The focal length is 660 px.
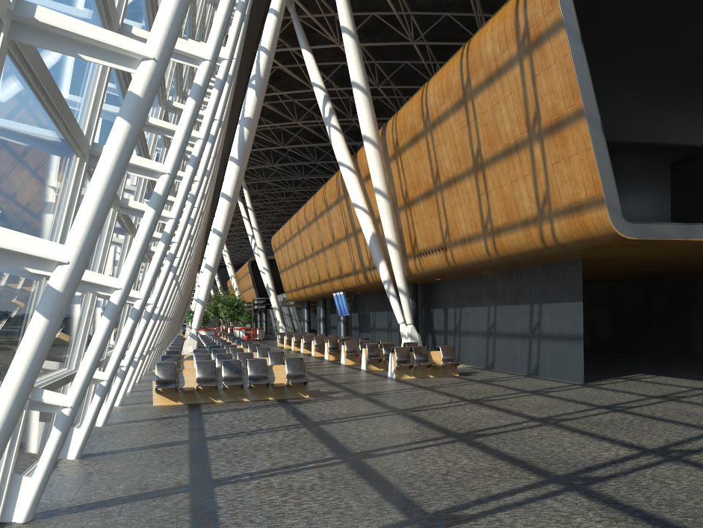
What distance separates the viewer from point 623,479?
6570mm

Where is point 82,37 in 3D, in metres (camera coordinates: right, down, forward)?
(-1.34, -1.12, 3.43)

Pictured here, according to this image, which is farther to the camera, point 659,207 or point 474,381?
point 659,207

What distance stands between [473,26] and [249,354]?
28.3 m

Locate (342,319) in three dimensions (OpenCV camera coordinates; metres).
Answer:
(-0.52, 3.23, 37.98)

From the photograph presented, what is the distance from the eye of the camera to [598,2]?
571 inches

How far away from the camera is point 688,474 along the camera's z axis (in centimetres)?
669

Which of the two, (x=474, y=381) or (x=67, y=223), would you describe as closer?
(x=67, y=223)

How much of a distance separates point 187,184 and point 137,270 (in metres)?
3.00

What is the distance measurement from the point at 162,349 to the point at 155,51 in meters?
32.6

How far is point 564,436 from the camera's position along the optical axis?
8972 millimetres

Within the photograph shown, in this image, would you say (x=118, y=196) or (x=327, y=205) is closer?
(x=118, y=196)

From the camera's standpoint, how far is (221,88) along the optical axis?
355 inches

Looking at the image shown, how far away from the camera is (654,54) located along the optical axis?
17924 mm

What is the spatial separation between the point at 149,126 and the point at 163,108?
9.52ft

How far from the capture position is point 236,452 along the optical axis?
27.4ft

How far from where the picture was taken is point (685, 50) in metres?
17.8

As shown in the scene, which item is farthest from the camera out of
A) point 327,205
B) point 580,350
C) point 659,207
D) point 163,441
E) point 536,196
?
point 327,205

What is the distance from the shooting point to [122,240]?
10406 mm

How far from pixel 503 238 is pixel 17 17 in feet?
45.0

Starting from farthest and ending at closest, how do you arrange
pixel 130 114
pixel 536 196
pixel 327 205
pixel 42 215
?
1. pixel 327 205
2. pixel 536 196
3. pixel 42 215
4. pixel 130 114

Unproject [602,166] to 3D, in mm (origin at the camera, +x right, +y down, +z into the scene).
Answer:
(4547, -1749, 12137)

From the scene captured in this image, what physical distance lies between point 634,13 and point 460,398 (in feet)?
30.9
